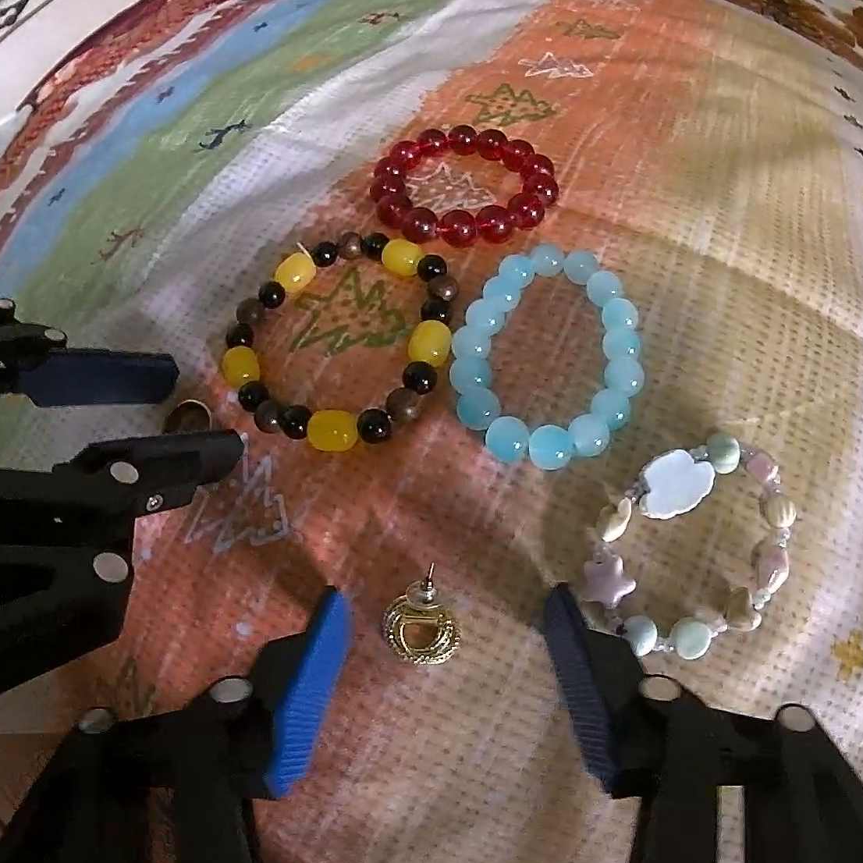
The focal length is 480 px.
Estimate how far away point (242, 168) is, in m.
0.171
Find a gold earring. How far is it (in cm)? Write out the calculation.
Pixel: (423, 633)
Opposite edges: (404, 591), (433, 665)
Size in pixels = sqrt((433 - 404)**2 + (665 - 591)**2) = 79 px
Physical size ~ 2.0 cm
Distance from the camera = focal length * physical size / size in pixels = 480 * 2.0 / 79 = 12.2 cm
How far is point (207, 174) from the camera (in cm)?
17.4
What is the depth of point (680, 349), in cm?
13.1
